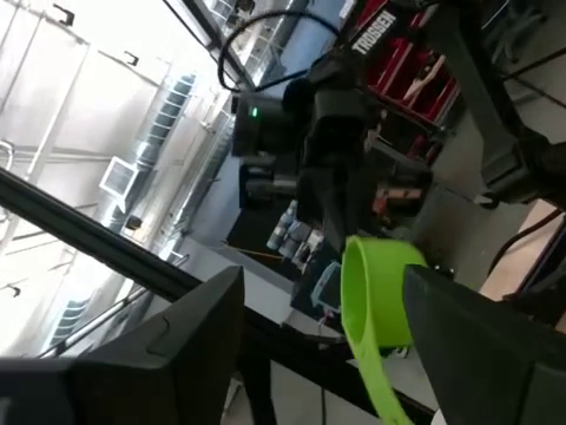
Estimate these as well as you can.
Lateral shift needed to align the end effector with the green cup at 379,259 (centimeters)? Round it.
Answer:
It's 5 centimeters to the right.
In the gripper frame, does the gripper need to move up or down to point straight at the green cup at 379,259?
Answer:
The gripper should go down.
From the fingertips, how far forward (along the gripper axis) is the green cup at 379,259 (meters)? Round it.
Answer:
About 0.14 meters.
